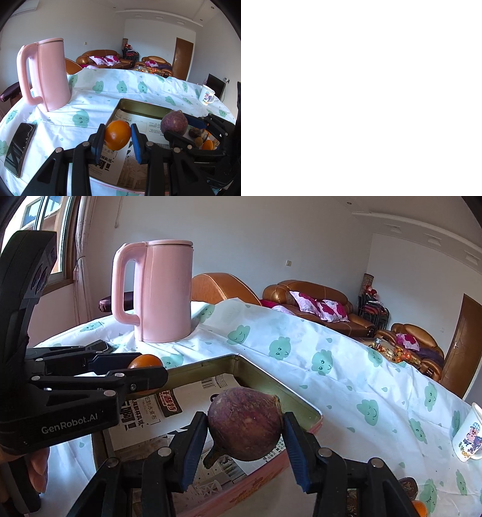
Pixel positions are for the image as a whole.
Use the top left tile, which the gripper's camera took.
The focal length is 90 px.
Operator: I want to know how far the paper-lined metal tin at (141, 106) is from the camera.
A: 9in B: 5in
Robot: A
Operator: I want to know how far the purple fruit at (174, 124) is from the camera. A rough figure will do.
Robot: 5in.
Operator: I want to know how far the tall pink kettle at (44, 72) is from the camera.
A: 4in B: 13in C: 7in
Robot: C
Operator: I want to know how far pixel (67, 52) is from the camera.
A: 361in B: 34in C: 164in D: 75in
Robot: D
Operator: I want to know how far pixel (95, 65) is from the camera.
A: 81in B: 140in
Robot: A
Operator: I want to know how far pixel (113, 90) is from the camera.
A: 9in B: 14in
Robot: B
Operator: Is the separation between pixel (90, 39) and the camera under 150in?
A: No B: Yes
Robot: B
